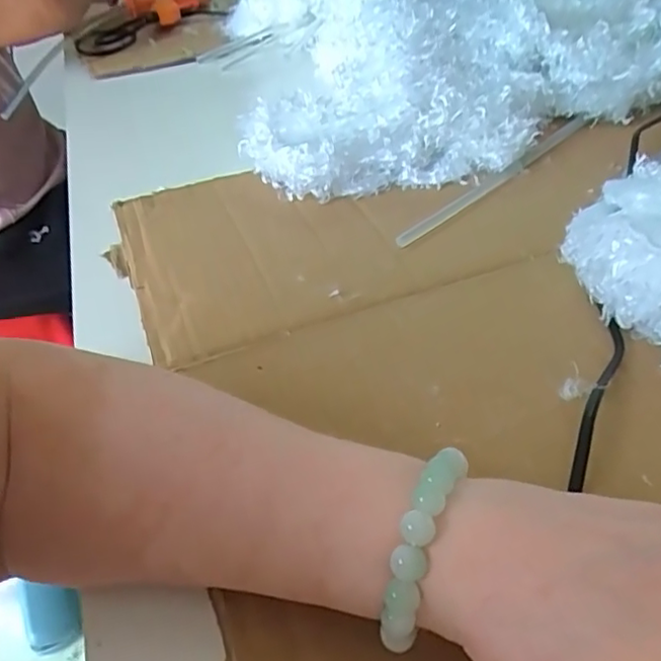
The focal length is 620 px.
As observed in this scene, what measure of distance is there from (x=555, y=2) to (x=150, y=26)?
1.716 ft

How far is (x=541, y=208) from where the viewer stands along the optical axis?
16.80 inches

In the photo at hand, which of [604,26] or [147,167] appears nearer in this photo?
[604,26]

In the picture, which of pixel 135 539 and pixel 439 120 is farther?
pixel 439 120

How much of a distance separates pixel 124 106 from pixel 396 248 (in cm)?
56.1

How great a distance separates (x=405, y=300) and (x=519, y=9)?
0.905ft

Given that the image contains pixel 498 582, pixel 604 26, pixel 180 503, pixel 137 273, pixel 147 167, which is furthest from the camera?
pixel 147 167

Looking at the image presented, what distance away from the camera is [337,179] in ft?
1.417

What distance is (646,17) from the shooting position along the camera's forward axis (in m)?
0.516

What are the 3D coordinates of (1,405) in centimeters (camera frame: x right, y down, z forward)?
(-11.2, 2.6, 21.2)

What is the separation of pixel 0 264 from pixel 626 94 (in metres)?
0.771

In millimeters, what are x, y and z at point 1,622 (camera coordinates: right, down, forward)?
(-384, 340, 724)

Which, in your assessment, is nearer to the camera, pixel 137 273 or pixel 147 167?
pixel 137 273

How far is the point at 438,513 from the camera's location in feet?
0.594

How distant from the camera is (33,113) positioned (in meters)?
0.843

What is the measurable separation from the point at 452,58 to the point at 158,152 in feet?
1.910

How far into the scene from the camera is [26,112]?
80.5 centimetres

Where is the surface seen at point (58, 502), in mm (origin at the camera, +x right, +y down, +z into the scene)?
(-89, 56, 203)

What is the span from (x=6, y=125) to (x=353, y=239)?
1.893 feet

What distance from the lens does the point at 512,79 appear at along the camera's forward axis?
47.7 centimetres

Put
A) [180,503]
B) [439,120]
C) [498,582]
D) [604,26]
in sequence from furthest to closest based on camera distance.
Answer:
[604,26], [439,120], [180,503], [498,582]

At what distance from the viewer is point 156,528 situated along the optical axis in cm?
20.2

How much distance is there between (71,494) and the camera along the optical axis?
0.203 m
